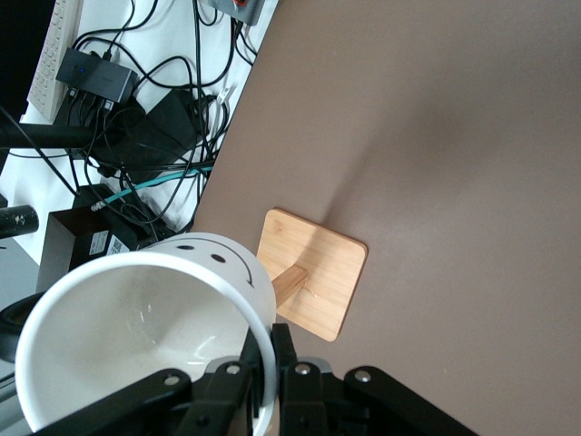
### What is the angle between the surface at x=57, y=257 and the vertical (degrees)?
approximately 89°

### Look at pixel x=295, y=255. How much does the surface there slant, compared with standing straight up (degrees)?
approximately 88°

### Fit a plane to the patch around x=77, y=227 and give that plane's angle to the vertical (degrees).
approximately 8°

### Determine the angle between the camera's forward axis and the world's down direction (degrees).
approximately 30°

